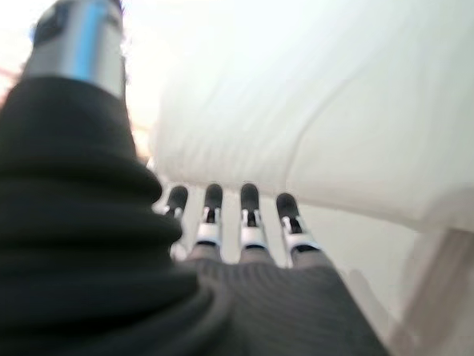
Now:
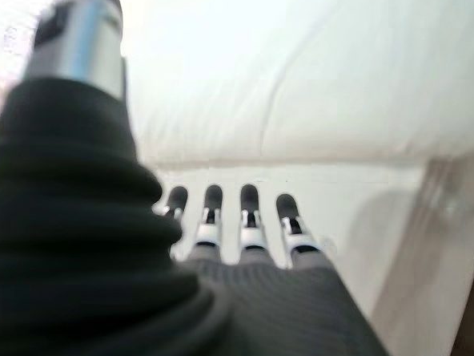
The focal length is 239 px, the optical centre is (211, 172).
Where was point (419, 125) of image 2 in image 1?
[440, 193]
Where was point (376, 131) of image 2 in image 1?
[397, 191]
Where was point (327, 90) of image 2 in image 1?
[352, 143]
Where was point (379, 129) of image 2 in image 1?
[399, 190]
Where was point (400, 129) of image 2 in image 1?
[421, 193]
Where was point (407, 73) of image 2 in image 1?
[432, 141]
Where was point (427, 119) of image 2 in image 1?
[448, 188]
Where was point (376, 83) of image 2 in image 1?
[401, 145]
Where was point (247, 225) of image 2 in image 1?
on the gripper
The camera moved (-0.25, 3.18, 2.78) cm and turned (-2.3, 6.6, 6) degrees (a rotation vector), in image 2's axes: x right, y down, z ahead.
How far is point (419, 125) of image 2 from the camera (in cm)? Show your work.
In image 1: (440, 193)
Lens distortion: small
Corrected for the turn = (440, 193) rotated by (2.3, -6.6, -6) degrees = (392, 161)
Shift in y = 161 - 125 = 36 px
Pixels from centre = 161 - 172 = -11 px
Depth = (focal length * move down - pixels from centre * move ahead) / shift = (239 * 3.18 - (-11) * 2.78) / 36 = (760.02 - (-30.58)) / 36 = 790.6 / 36 = 22.0 cm
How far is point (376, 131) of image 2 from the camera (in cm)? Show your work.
In image 1: (397, 191)
Lens distortion: small
Corrected for the turn = (397, 191) rotated by (2.3, -6.6, -6) degrees = (357, 164)
Shift in y = 164 - 131 = 33 px
Pixels from centre = 164 - 172 = -8 px
Depth = (focal length * move down - pixels from centre * move ahead) / shift = (239 * 3.18 - (-8) * 2.78) / 33 = (760.02 - (-22.24)) / 33 = 782.26 / 33 = 23.7 cm
